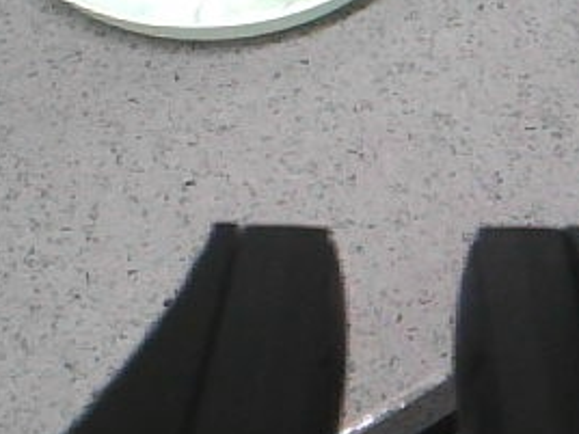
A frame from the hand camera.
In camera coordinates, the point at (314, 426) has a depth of 3.4 inches.
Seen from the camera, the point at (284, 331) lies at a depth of 3.8 inches.
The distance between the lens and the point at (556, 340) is 3.8 inches.
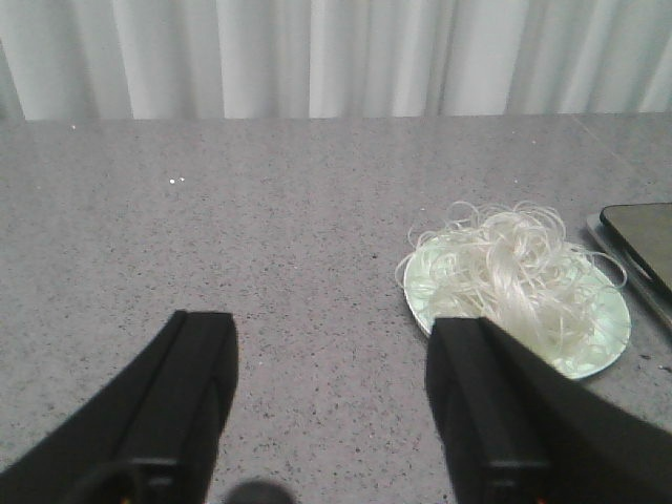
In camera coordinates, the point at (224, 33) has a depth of 27.4 inches.
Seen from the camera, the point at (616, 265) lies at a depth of 19.6 inches.
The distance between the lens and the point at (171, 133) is 28.4 inches.
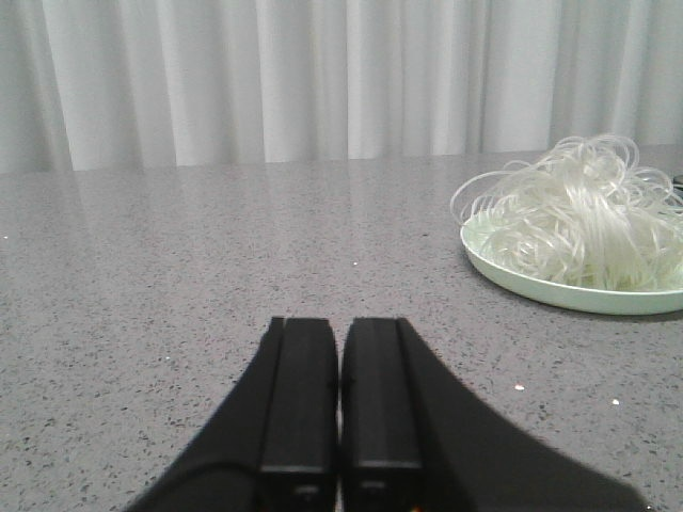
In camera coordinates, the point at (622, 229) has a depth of 13.1 inches.
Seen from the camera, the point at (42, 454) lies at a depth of 9.2 inches.
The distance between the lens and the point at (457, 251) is 17.1 inches.
